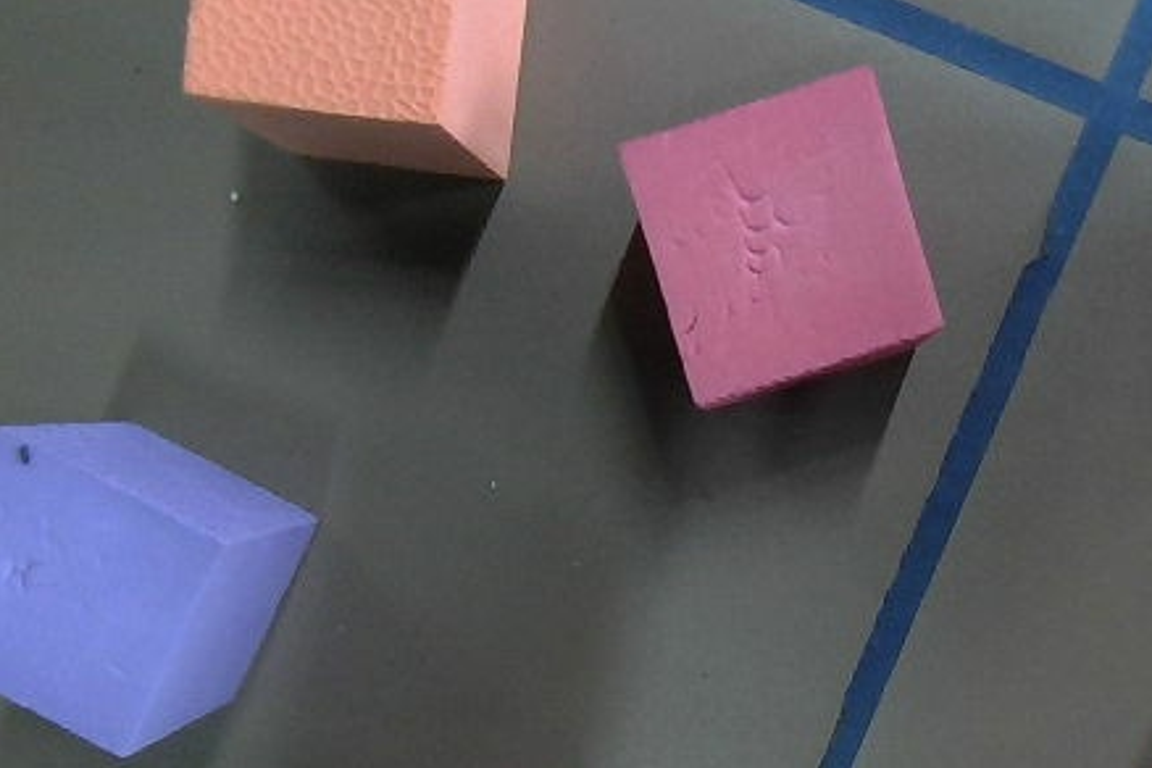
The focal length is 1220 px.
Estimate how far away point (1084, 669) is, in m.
0.340
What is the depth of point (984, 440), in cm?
33.4
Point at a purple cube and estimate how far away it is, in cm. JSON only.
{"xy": [111, 577], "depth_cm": 28.6}
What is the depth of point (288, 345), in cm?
33.7
